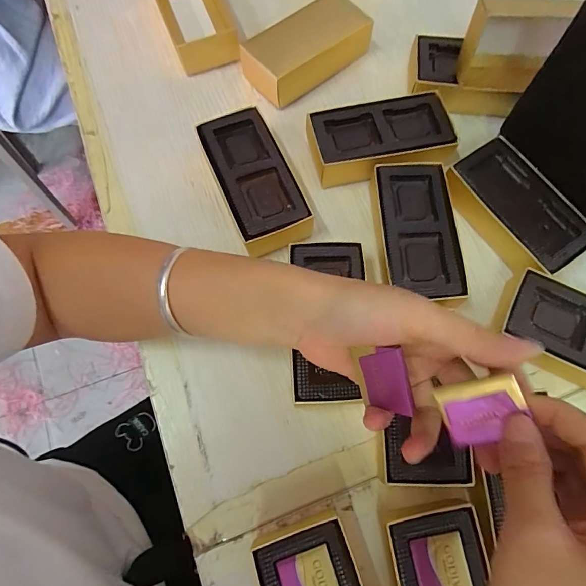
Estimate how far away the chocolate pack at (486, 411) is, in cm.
19.5
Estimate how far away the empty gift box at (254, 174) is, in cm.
32.2
